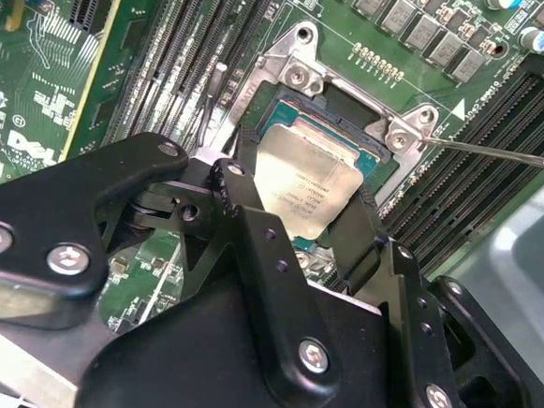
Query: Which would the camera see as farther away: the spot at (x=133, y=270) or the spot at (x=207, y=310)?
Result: the spot at (x=133, y=270)
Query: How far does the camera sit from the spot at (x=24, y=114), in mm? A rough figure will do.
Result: 152 millimeters
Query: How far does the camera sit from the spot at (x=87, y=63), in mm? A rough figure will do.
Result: 140 millimeters
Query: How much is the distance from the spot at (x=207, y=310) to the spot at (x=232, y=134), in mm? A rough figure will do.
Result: 93 millimeters
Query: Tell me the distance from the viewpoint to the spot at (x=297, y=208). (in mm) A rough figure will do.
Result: 154 millimeters
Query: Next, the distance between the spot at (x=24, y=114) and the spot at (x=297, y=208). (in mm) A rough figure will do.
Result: 119 millimeters
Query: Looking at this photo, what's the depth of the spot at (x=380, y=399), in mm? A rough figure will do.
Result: 72 millimeters
